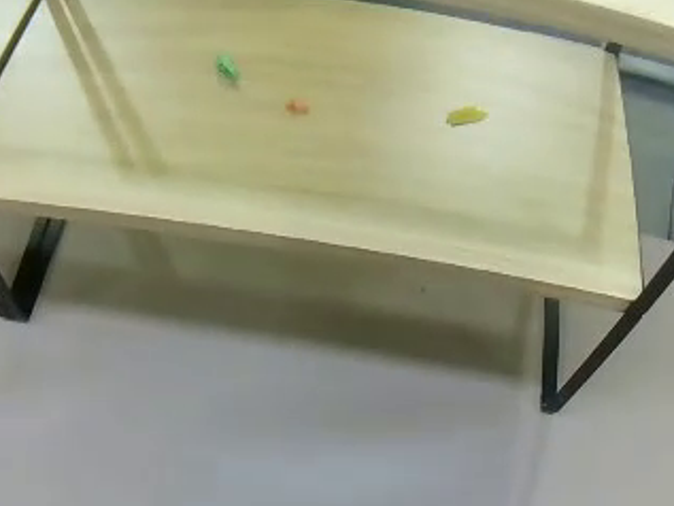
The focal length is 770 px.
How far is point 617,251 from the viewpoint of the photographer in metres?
0.412

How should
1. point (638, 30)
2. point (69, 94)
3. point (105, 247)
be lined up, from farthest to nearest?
1. point (105, 247)
2. point (69, 94)
3. point (638, 30)

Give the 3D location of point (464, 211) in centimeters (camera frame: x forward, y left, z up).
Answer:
(41.7, -7.0, 2.3)

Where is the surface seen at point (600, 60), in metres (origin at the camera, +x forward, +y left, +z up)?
(0.496, -0.181, 0.133)

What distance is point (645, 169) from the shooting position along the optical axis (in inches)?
65.29

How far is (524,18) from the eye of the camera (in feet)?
0.851

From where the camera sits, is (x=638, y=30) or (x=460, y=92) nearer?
(x=638, y=30)

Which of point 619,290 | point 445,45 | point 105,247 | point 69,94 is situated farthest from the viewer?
point 105,247

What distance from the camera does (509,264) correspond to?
401 mm

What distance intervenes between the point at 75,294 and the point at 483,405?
1.021ft

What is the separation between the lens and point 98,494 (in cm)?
47.8

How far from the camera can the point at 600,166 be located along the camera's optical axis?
444 mm

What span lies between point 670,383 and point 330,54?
0.348m

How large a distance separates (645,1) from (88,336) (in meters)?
0.433

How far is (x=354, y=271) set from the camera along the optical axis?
578 mm

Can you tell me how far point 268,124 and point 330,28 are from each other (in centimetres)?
9.2

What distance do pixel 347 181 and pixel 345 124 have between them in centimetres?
4.1

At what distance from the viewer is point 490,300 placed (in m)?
0.574

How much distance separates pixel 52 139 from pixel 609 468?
432 mm

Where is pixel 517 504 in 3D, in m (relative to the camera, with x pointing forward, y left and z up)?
(0.496, -0.127, -0.167)

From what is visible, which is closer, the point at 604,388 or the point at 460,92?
the point at 460,92

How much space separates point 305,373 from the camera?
534 mm

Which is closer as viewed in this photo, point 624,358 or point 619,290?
point 619,290
